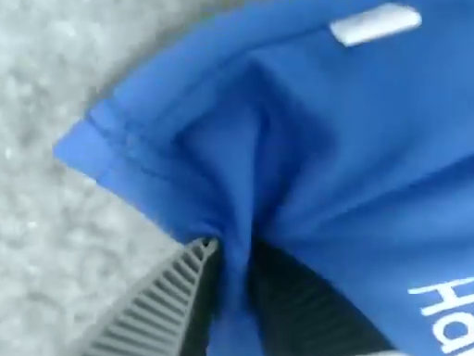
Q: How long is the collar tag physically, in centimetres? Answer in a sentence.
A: The physical length of the collar tag comes to roughly 2.3 centimetres.
